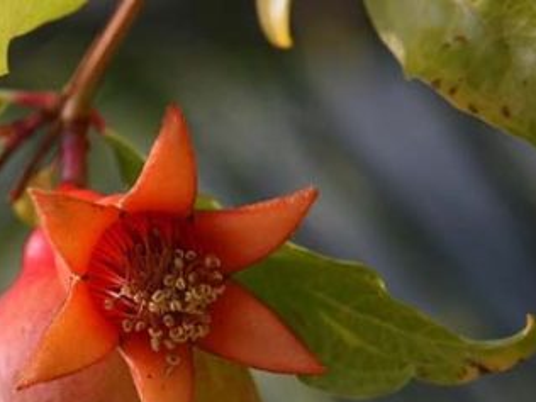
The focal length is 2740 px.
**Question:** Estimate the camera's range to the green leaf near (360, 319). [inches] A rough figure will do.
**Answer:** 12 in

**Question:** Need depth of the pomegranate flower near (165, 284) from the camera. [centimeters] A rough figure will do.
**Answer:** 29 cm

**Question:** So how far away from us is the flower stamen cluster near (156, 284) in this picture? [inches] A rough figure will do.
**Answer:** 11 in

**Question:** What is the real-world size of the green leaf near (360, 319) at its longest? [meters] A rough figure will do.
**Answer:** 0.05 m

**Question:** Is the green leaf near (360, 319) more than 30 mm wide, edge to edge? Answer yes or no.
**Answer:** No

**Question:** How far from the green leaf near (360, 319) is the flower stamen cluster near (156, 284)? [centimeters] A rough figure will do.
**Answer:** 3 cm

